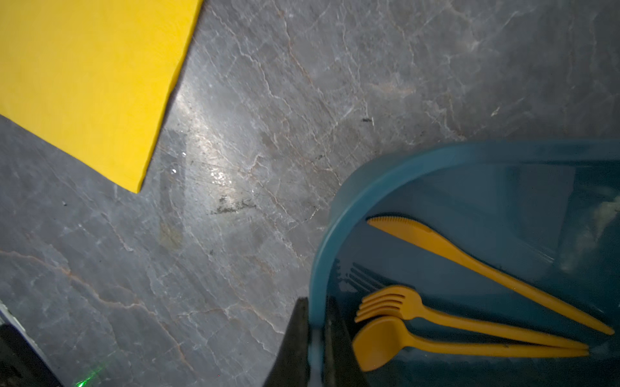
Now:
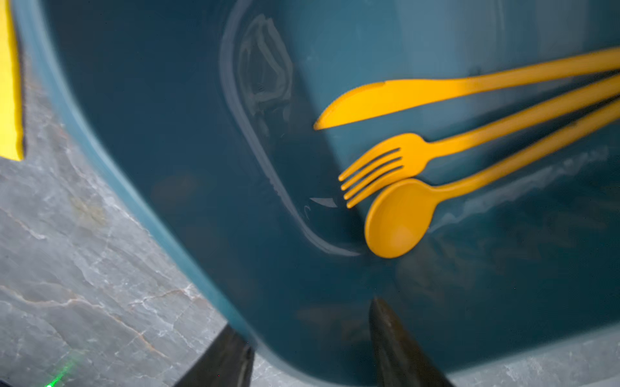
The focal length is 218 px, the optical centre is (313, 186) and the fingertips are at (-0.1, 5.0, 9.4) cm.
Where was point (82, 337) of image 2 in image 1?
[131, 339]
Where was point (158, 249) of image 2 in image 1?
[213, 271]
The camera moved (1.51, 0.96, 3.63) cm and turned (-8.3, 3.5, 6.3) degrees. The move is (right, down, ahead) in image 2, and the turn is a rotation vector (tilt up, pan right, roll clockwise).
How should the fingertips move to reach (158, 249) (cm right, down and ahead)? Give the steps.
Same point in image 1: (213, 271)
Lens distortion: small
Corrected for the turn = (213, 271) rotated by (8.3, -3.5, -6.3) degrees = (210, 249)
Disparity in x = 210 - 158 = 52 px
Pixels from centre = 210 - 313 = -103 px
Depth = (focal length × move right - pixels from centre × move ahead) / disparity = (218 × 1.51 - (-103) × 3.63) / 52 = (329.18 - (-373.89)) / 52 = 703.07 / 52 = 13.5 cm
Right of the camera ≈ -9.7 cm
Down from the camera ≈ 3.7 cm
Offset = (right, down, depth) - fingertips = (-9.7, 3.7, 13.5) - (-0.1, 5.0, 9.4) = (-9.6, -1.3, 4.1) cm
Between the fingers? no
